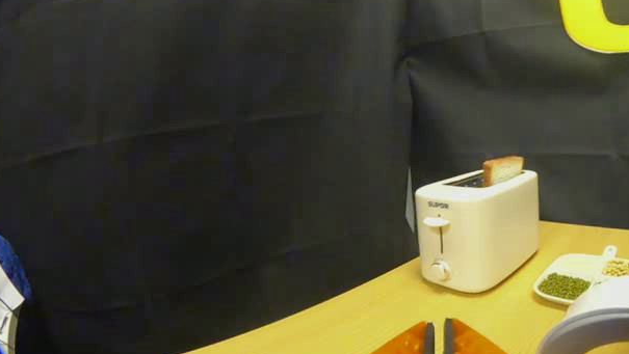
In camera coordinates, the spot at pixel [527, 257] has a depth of 440 mm.
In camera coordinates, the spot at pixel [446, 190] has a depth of 428 mm.
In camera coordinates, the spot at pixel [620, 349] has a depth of 191 mm.
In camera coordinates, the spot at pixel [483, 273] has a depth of 388 mm.
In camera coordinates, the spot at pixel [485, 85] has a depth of 760 mm.
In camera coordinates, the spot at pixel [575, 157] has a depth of 583 mm.
